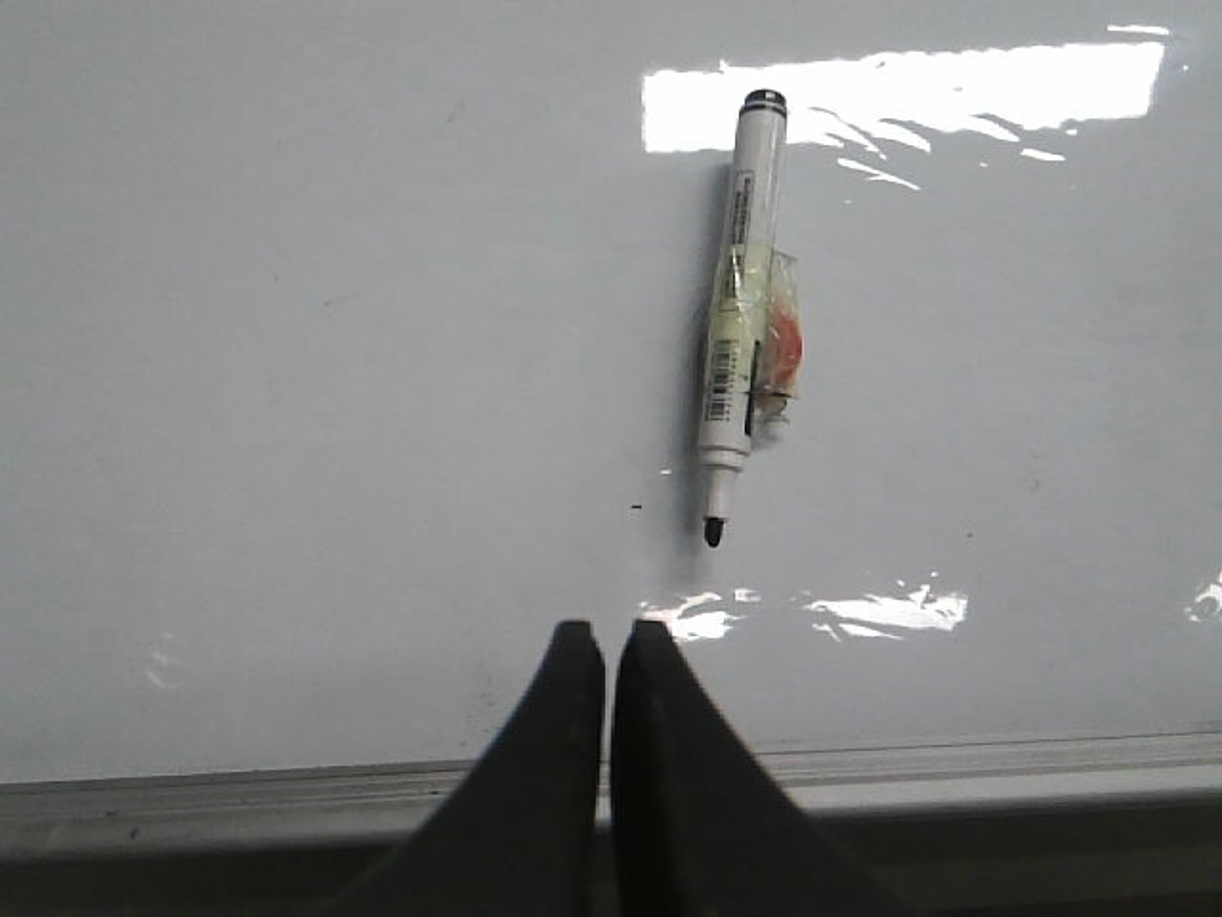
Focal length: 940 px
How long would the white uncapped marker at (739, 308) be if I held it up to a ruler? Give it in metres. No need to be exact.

around 0.13 metres

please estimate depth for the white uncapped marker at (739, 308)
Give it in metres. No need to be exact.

Roughly 0.26 metres from the viewpoint.

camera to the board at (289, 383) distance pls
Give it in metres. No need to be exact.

Somewhere near 0.28 metres.

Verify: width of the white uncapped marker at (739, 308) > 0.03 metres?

nope

